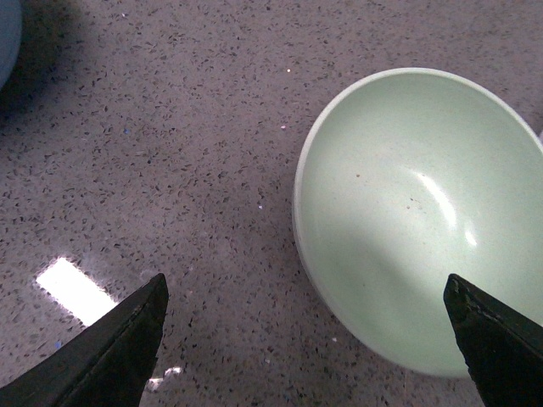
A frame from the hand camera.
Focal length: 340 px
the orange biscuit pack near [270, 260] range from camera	not in view
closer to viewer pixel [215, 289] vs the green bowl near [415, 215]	pixel [215, 289]
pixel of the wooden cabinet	not visible
